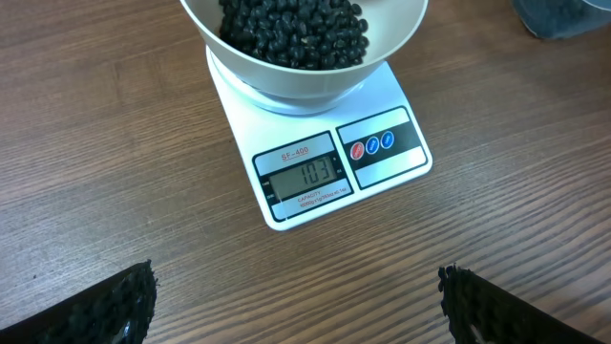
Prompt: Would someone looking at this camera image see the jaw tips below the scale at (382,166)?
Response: Yes.

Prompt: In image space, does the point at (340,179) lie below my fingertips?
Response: No.

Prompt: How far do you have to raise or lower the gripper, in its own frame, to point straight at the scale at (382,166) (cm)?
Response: The gripper should go 3.7 cm down.

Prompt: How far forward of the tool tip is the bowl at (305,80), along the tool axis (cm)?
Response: 11.7 cm forward.

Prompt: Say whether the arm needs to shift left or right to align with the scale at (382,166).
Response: Right, no doubt.

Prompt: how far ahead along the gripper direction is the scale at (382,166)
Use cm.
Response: 16.4 cm ahead.

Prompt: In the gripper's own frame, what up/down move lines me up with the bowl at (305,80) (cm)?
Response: It's 4.0 cm up.

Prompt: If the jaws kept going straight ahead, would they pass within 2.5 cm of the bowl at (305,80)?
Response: no

